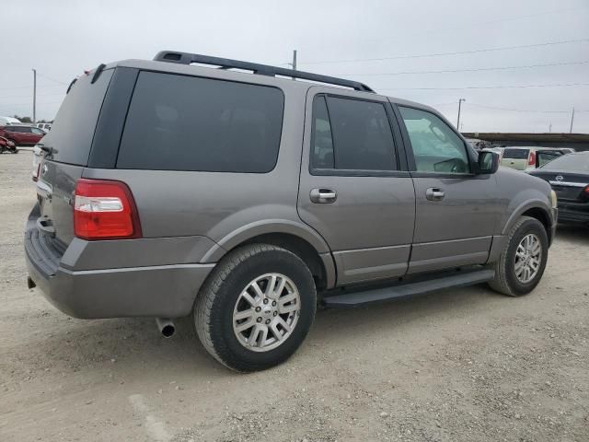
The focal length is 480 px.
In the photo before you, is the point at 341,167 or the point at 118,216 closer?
the point at 118,216

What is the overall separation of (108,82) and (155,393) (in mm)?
1867

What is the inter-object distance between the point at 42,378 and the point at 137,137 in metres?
1.66

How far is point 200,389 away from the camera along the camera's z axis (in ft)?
9.70

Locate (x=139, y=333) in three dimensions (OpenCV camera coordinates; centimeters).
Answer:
(-120, 87, 368)

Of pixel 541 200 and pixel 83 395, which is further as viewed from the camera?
pixel 541 200

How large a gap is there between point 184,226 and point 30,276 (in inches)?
47.7

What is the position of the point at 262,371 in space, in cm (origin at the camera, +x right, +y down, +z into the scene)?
(-21, 100, 317)

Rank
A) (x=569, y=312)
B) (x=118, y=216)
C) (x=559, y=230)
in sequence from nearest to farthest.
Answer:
(x=118, y=216)
(x=569, y=312)
(x=559, y=230)

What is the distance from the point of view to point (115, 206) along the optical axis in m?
2.54

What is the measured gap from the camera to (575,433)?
8.59ft

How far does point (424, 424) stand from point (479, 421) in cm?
32

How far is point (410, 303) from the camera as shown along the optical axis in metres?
4.61

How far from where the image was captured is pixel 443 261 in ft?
13.4

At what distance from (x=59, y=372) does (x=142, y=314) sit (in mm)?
850

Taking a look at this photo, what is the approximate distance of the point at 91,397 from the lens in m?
2.82

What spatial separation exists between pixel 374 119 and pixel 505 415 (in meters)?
2.23

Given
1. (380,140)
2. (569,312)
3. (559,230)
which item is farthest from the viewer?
(559,230)

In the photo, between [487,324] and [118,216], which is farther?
[487,324]

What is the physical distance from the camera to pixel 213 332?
9.46ft

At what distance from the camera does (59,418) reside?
260 centimetres

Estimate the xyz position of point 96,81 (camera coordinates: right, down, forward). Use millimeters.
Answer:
(-1220, -858, 2928)

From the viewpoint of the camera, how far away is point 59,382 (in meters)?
2.96
